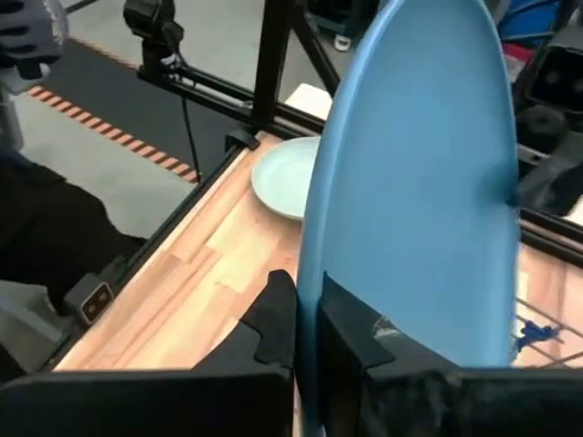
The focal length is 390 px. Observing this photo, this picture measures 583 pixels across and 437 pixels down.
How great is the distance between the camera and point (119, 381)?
0.109 feet

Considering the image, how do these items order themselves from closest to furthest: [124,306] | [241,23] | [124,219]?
[124,306] < [124,219] < [241,23]

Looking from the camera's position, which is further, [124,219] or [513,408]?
[124,219]

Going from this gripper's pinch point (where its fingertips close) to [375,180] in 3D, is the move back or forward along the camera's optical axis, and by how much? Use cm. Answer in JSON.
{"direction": "forward", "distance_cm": 2.6}

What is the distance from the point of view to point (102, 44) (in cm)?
214.1

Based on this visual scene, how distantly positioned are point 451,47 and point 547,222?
63.2 cm

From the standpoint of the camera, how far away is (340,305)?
0.270ft

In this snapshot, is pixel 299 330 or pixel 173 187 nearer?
pixel 299 330

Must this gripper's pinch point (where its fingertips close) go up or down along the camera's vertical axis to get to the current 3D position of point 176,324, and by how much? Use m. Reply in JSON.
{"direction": "down", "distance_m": 0.112}

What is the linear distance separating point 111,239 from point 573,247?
0.796 metres

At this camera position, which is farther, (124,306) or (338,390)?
(124,306)

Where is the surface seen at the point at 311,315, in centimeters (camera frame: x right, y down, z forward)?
(0.4, 2.1, 8.5)

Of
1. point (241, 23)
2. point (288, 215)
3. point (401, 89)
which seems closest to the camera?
point (401, 89)

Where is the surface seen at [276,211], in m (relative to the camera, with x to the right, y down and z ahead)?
(-0.024, -0.010, 0.591)

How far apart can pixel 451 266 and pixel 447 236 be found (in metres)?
0.016

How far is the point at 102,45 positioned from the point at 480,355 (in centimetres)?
249.0

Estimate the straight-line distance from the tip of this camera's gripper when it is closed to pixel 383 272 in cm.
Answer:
4.6

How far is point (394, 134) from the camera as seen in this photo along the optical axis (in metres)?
0.142

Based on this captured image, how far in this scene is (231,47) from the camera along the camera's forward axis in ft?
7.371

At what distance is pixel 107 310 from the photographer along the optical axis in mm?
465

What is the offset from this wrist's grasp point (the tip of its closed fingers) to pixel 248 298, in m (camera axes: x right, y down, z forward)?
(-0.059, 0.086, 0.403)

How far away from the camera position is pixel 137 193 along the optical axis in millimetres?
1533

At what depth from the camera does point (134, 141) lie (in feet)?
5.615

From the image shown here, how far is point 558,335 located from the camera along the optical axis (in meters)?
0.564

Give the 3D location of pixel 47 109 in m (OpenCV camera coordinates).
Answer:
(-1.148, -0.513, 1.746)

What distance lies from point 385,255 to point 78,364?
420 mm

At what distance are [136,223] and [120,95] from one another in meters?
0.825
